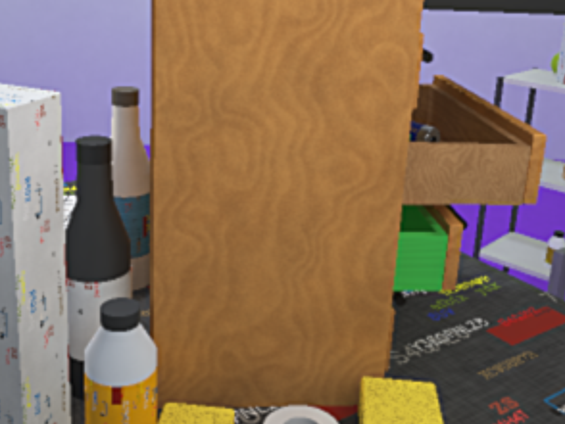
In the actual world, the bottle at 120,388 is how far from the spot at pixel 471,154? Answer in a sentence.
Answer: The actual distance between the bottle at 120,388 and the spot at pixel 471,154 is close to 34.4 centimetres.
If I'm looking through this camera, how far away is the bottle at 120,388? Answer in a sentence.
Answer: From the look of it, the bottle at 120,388 is 55.9 centimetres from the camera.
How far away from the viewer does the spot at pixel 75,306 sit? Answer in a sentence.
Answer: From where the picture was taken, the spot at pixel 75,306 is about 63.1 centimetres away.
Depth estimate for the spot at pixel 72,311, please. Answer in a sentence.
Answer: The camera sees the spot at pixel 72,311 at a depth of 63.5 centimetres.
